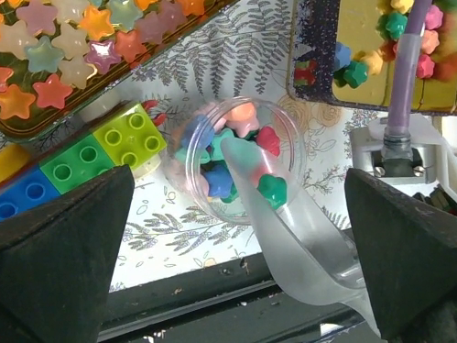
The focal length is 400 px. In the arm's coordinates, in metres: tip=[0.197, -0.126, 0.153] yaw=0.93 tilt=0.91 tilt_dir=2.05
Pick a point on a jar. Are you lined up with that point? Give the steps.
Jar: at (186, 178)
Spot straight below the gripper: (157, 146)
Gap right in the picture ~ 0.016 m
Gap up in the picture ~ -0.020 m
Picture right, in the arm's axes = (cos(yaw), sin(yaw)) = (cos(0.93), sin(0.93)) = (0.598, 0.802)
Picture up, in the arm's axes = (-sin(yaw), cos(yaw)) = (-0.802, 0.598)
Move = gap right * picture right + gap up * picture up = 0.016 * (0.598, 0.802) + (-0.020) * (-0.802, 0.598) = (0.026, 0.001) m
Target = tip + move = (0.197, -0.126) + (0.026, 0.001) = (0.223, -0.125) m
Distance to move = sqrt(0.026**2 + 0.001**2) = 0.026 m
Lined up (within 0.02 m)? 0.026 >= 0.02, so no
